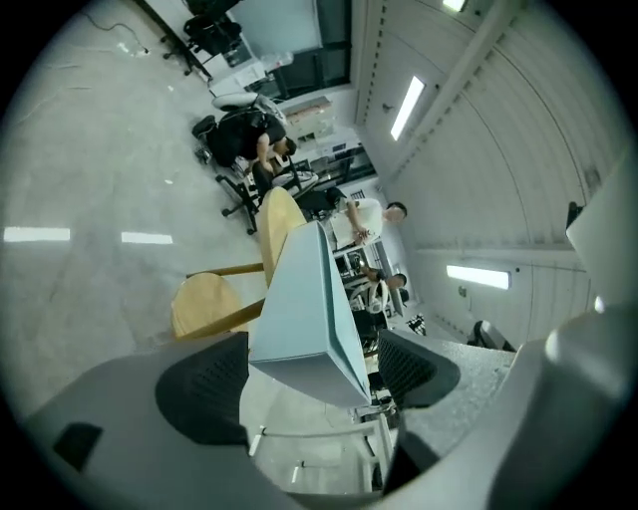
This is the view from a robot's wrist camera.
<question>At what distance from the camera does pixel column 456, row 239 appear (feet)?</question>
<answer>7.1</answer>
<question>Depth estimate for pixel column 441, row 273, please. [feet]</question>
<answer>9.4</answer>
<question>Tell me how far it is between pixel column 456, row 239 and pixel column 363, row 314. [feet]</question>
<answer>7.1</answer>
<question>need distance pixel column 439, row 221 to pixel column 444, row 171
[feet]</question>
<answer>3.2</answer>
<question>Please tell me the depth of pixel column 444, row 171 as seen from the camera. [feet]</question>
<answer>6.1</answer>
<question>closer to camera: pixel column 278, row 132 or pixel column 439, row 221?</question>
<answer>pixel column 278, row 132</answer>
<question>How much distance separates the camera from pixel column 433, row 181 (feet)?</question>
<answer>7.2</answer>
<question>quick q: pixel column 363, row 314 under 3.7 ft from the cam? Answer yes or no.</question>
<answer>no</answer>
